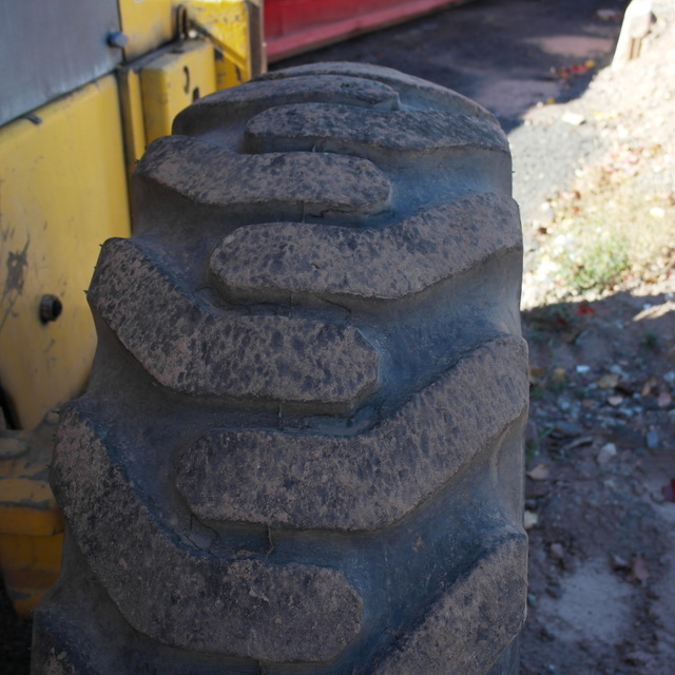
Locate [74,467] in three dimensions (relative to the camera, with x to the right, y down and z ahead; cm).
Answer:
(-30, 15, 98)

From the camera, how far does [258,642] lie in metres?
0.86

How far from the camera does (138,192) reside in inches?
50.8

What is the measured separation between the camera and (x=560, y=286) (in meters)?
3.03

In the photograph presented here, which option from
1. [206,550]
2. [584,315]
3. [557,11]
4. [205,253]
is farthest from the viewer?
[557,11]

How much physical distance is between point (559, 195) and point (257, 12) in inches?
81.4

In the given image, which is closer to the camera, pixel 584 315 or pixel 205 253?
pixel 205 253

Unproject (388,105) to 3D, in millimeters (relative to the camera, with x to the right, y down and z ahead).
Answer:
(75, -342, 1260)

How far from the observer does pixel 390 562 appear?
0.90 metres

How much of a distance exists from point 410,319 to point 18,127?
0.72 metres

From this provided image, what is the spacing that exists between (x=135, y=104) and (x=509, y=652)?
127 cm

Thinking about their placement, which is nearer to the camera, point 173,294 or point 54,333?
point 173,294

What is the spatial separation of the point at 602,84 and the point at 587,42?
162cm

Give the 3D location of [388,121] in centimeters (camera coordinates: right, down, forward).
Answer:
(7, -30, 118)

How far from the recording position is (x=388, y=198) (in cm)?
108

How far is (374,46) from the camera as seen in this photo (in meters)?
6.75

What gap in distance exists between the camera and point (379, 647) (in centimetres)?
87

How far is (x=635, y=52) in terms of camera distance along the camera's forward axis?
5316 mm

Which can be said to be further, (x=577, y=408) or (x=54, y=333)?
(x=577, y=408)

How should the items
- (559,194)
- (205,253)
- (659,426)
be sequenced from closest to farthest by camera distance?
(205,253), (659,426), (559,194)

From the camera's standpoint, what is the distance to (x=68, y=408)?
1.02 metres

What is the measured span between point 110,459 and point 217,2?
1.44 m

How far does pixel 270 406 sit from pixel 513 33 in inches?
270
